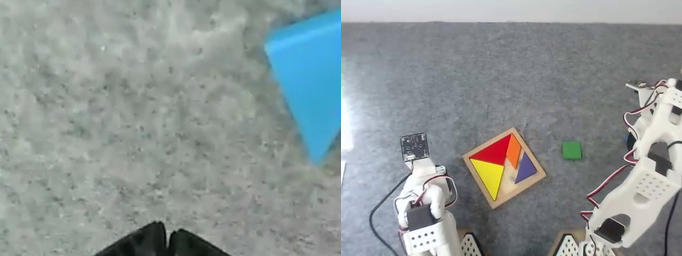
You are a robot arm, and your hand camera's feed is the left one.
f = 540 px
How far from the camera would you say the spot at (39, 208) is, in cm?
Its depth is about 18.5 centimeters.

How far from the camera would you say the spot at (88, 202) is, in cm?
Its depth is about 17.7 centimeters.

How far from the camera would you say the spot at (85, 100) is, in cm?
Its depth is about 15.5 centimeters.

How far from the camera would you say the spot at (216, 125) is, in cm?
Its depth is about 14.9 centimeters.

How far from the camera would you say the spot at (20, 34) is, in cm?
Its depth is about 14.8 centimeters.

How far from the camera would you say the spot at (180, 28) is, in cm?
Its depth is about 13.5 centimeters.

What is the depth value of the spot at (294, 59), in cm?
12.2 centimeters from the camera.

how far between the spot at (39, 208) and the spot at (180, 28)
(in cm)
It's about 8.6 centimeters.

